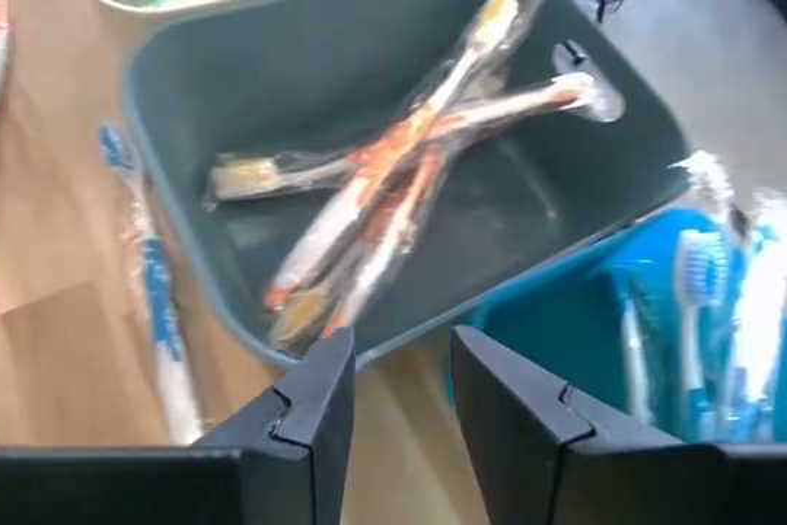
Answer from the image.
Prompt: Which way should the blue bin located at (x=548, y=315) slide to reach the farther side edge of the photo, left or right?
Response: left

Prompt: Tapping the blue bin located at (x=548, y=315) on its right edge sends it which way, away from the centre or toward the centre of the image?
Response: toward the centre

